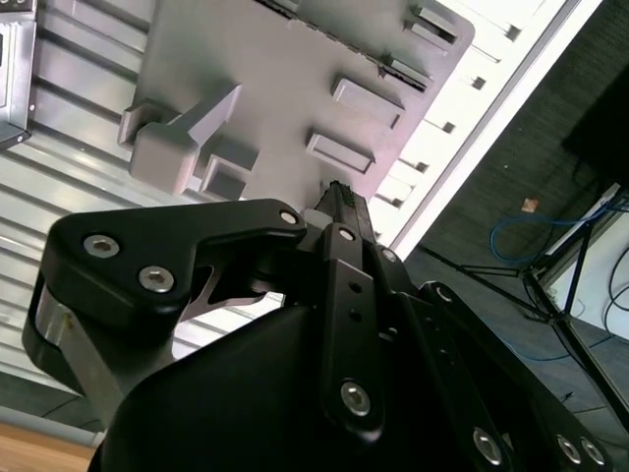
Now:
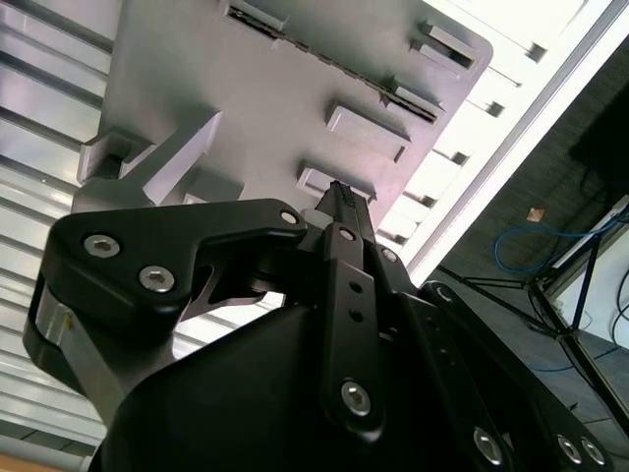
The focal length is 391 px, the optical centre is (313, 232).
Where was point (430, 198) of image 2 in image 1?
[423, 163]
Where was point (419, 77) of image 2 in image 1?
[411, 52]
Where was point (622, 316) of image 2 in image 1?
[614, 303]
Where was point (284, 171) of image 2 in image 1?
[295, 138]
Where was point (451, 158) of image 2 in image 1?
[441, 128]
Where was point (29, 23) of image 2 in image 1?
[78, 7]
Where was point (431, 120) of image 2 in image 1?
[422, 89]
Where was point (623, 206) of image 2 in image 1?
[612, 194]
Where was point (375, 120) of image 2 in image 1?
[374, 91]
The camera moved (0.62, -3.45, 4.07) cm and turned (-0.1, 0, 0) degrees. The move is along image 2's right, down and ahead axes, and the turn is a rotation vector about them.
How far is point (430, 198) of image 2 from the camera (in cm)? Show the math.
Match in image 1: (423, 163)
Lens distortion: small
Corrected for the turn = (423, 163) rotated by (0.1, 0, 0) degrees = (423, 162)
Shift in y = 162 - 198 = -36 px
Pixels from centre = 162 - 232 = -70 px
Depth = (focal length * move down - pixels from centre * move ahead) / shift = (391 * (-3.45) - (-70) * 4.07) / (-36) = (-1348.95 - (-284.9)) / (-36) = -1064.05 / (-36) = 29.6 cm
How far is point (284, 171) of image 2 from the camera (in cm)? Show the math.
Match in image 1: (295, 138)
Lens distortion: small
Corrected for the turn = (295, 138) rotated by (0.1, 0, 0) degrees = (295, 137)
Shift in y = 137 - 171 = -34 px
Pixels from centre = 137 - 232 = -95 px
Depth = (focal length * move down - pixels from centre * move ahead) / shift = (391 * (-3.45) - (-95) * 4.07) / (-34) = (-1348.95 - (-386.65)) / (-34) = -962.3 / (-34) = 28.3 cm
